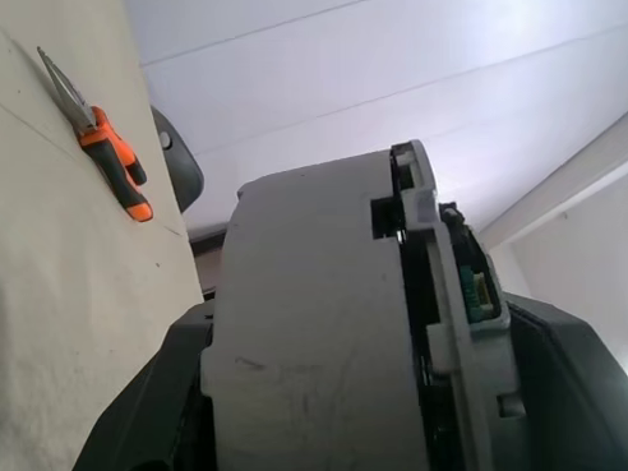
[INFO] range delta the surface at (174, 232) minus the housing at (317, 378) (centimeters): 45.0
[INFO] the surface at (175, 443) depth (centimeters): 5.9
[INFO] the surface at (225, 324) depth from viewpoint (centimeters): 7.0
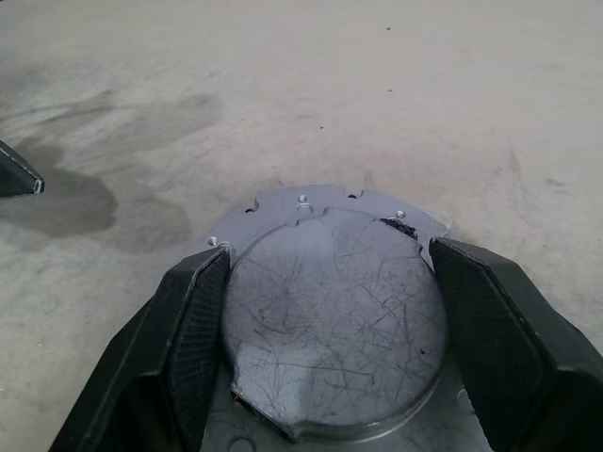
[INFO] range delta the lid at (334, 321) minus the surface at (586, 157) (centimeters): -4.9
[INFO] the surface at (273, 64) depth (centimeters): 22.4
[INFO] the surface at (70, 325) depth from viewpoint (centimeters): 12.1
